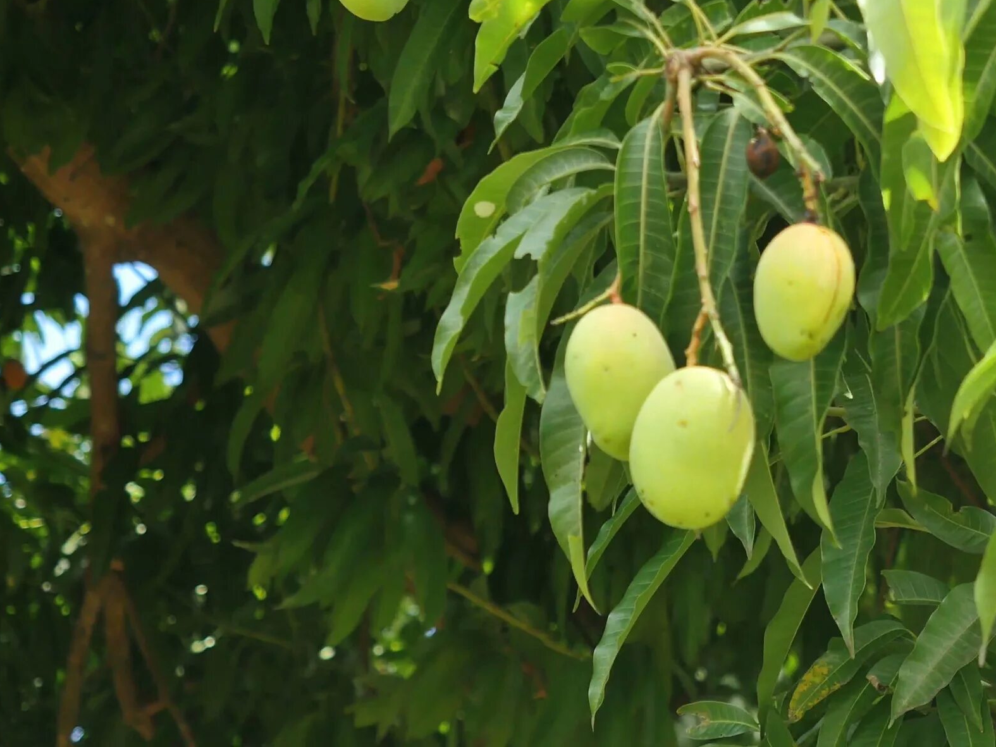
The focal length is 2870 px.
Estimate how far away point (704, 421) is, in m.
1.695
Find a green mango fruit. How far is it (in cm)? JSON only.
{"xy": [692, 448], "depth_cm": 169.3}
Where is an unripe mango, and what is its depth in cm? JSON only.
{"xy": [614, 372], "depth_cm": 175.1}
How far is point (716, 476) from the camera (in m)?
1.710
